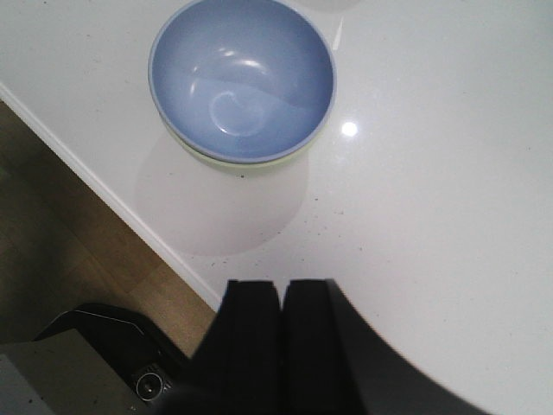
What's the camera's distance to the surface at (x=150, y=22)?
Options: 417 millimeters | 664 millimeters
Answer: 417 millimeters
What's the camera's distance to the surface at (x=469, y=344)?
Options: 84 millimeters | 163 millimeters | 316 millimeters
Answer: 316 millimeters
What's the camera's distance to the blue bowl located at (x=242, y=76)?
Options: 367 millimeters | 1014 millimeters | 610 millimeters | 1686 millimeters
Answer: 367 millimeters
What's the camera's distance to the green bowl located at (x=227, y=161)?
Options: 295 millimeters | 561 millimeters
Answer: 295 millimeters
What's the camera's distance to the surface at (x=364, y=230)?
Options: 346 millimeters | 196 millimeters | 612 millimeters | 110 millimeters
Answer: 346 millimeters
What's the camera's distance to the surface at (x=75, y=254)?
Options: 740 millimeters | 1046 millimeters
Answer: 1046 millimeters
